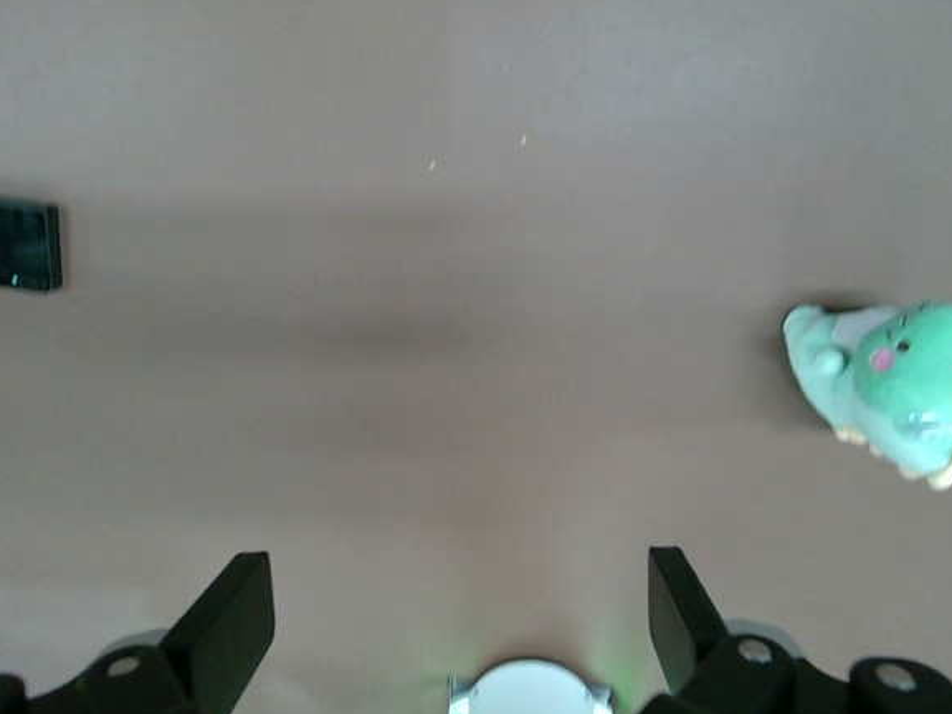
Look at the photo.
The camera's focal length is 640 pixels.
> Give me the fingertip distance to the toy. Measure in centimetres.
39.8 centimetres.
